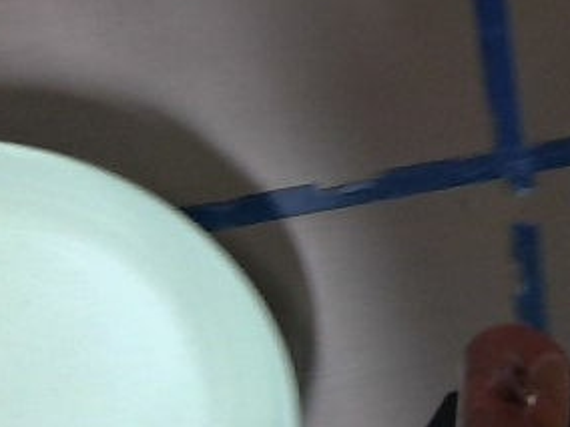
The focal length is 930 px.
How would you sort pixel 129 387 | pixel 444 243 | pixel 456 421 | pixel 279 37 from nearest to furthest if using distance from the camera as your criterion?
pixel 456 421 → pixel 279 37 → pixel 444 243 → pixel 129 387

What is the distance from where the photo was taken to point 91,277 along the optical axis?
0.308 m

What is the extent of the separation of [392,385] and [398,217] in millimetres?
63

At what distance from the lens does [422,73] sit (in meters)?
0.279

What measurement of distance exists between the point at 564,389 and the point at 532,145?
0.157m

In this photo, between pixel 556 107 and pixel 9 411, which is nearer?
pixel 556 107

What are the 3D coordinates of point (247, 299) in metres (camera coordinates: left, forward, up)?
(0.011, 0.288, -0.025)

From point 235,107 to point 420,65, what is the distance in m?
0.058

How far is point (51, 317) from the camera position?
1.035 feet

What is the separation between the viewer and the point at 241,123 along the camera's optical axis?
290 mm

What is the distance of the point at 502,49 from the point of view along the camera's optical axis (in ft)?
0.899

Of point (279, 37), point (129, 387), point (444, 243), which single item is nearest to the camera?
point (279, 37)

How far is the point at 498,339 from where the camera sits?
5.92 inches

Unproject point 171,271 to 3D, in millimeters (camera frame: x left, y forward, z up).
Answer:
(34, 300, -17)

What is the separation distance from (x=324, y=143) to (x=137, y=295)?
7.7 cm

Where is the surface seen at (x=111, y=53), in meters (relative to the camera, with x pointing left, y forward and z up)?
(0.051, 0.284, 0.048)

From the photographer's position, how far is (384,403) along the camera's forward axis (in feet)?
1.075

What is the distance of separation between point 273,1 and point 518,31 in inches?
2.92

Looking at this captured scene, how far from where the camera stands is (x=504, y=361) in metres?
0.145

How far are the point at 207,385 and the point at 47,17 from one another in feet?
0.414

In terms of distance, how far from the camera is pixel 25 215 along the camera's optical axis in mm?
300

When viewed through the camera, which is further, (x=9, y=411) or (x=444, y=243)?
(x=9, y=411)

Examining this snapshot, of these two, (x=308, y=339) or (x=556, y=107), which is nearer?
(x=556, y=107)
